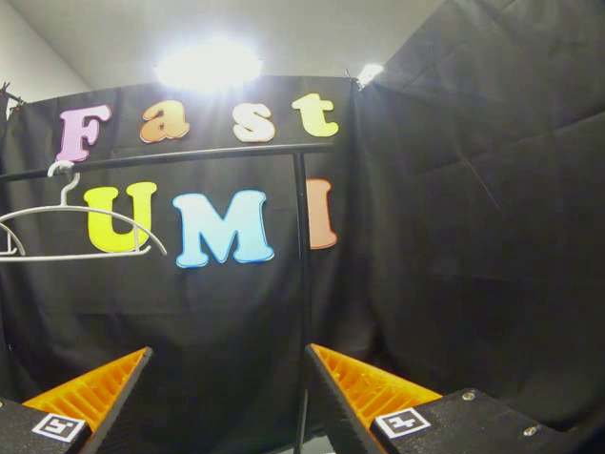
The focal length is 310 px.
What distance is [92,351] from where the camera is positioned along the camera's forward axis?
2.689 ft

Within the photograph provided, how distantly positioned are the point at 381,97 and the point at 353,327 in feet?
3.389

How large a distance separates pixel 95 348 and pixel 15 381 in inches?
18.81

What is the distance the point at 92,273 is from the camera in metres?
0.898

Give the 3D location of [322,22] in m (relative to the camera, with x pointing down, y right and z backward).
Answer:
(-1.974, 0.305, -2.089)

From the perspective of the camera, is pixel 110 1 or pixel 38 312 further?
pixel 110 1

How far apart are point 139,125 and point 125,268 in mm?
708

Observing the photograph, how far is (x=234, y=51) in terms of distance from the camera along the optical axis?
239.9cm

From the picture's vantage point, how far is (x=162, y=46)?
209.6 centimetres

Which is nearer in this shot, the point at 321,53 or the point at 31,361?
the point at 31,361

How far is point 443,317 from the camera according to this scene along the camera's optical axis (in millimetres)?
769

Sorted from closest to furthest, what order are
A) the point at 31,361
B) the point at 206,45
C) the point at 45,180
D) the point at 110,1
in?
1. the point at 31,361
2. the point at 45,180
3. the point at 110,1
4. the point at 206,45

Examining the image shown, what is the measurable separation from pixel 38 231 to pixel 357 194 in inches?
52.17

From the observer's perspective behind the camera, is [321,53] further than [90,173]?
Yes

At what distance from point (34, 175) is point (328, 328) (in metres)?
1.112

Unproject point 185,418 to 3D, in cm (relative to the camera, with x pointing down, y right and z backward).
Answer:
(83.5, -38.1, -87.8)

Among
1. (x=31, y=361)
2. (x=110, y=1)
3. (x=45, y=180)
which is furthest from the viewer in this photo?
(x=110, y=1)

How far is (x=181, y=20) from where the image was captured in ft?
5.929

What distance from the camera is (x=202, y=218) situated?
3.473 feet

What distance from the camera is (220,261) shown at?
1027 millimetres

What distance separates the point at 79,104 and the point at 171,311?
1175 millimetres

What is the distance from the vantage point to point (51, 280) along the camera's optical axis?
838mm

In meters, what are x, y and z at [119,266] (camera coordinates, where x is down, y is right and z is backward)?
(0.170, -0.638, -0.932)
